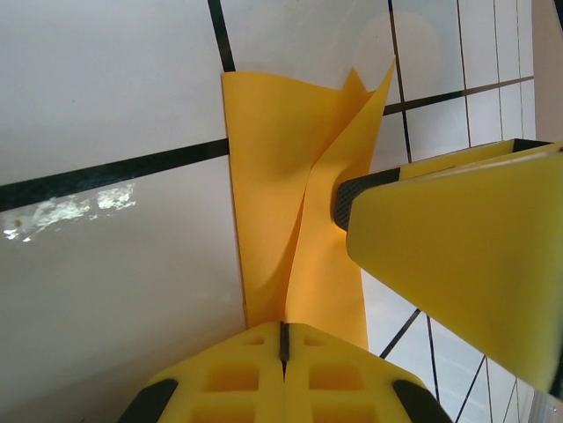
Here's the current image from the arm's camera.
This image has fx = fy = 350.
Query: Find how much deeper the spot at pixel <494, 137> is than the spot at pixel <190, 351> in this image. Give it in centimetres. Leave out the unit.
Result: 20.8
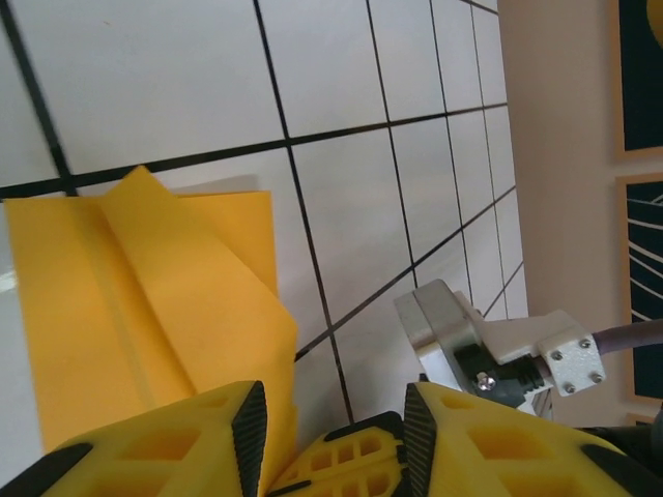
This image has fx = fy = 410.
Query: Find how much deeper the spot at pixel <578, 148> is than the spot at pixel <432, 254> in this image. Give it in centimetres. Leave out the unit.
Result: 21.2
